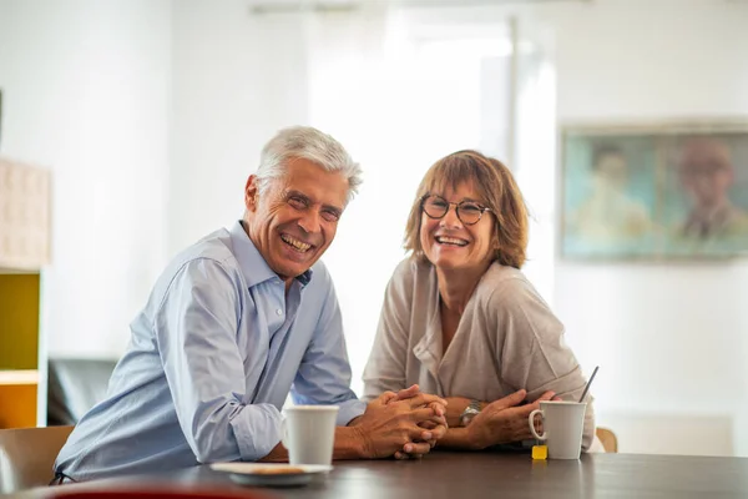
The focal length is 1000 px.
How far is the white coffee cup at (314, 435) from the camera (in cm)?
158.1
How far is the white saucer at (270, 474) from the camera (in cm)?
137.4
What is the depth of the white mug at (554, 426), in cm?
194.9
